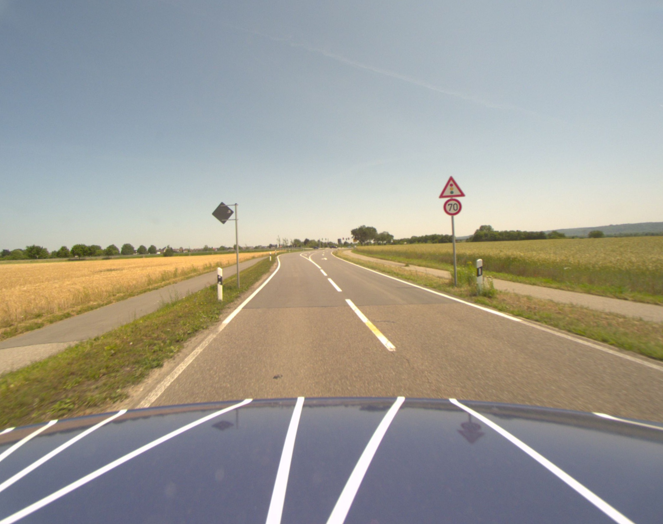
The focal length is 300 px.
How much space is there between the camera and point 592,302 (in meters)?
10.4

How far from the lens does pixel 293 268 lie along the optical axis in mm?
21453

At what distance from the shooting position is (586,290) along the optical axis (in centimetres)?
1210

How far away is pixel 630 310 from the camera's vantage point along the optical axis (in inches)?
365

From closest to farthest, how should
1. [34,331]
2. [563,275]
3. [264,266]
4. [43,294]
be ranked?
[34,331]
[43,294]
[563,275]
[264,266]

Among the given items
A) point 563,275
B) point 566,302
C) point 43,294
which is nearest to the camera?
point 566,302

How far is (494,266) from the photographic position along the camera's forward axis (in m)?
19.2

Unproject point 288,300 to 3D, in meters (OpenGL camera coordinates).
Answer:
(-1.41, -1.18, -9.18)

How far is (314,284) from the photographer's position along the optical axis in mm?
12730

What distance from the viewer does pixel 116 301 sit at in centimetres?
1251

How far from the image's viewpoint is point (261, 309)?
7.80m

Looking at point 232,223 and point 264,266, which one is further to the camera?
point 264,266

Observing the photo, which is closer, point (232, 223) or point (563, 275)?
point (232, 223)

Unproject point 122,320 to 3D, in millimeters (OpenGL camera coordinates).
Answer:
(-6718, -1873, -8860)

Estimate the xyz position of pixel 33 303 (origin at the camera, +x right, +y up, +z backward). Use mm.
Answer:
(-10807, -1513, -9685)

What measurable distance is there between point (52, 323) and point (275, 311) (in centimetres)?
762

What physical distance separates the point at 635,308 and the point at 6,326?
60.8ft

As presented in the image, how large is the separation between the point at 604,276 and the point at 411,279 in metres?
7.13

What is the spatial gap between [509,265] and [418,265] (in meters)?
7.95

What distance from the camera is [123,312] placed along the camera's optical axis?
33.6 ft

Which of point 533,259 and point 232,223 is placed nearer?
point 232,223

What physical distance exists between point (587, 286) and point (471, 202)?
6603mm

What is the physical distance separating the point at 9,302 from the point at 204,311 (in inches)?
324
